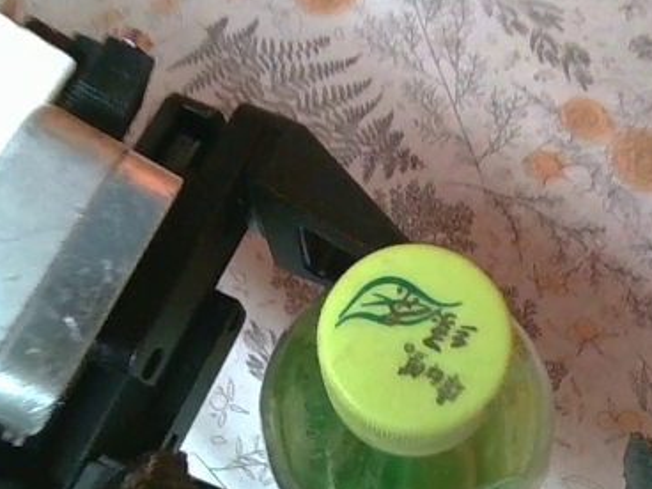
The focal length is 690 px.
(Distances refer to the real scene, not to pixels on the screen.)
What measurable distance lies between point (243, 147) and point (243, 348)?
0.601ft

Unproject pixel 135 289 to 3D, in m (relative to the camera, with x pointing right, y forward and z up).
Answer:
(-0.042, 0.156, -0.010)

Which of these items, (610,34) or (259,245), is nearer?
(259,245)

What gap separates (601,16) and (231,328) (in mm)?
314

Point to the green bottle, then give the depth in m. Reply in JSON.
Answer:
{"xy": [410, 473], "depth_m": 0.125}

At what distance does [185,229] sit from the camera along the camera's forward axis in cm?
16.1

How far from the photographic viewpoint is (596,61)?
0.39 metres

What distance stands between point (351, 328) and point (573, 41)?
350 millimetres

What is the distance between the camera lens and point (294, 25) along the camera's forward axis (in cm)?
41.4

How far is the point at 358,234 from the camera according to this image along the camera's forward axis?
6.55 inches

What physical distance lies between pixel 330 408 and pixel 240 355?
0.21 metres

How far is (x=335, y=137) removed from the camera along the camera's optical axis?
379mm

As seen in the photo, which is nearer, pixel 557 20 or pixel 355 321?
pixel 355 321

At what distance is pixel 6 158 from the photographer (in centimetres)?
9.7

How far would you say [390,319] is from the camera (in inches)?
3.95

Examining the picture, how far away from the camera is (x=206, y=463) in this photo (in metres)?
0.31

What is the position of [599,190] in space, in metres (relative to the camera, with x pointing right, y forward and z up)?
(0.144, 0.352, 0.029)

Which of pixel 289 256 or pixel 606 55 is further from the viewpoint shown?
pixel 606 55
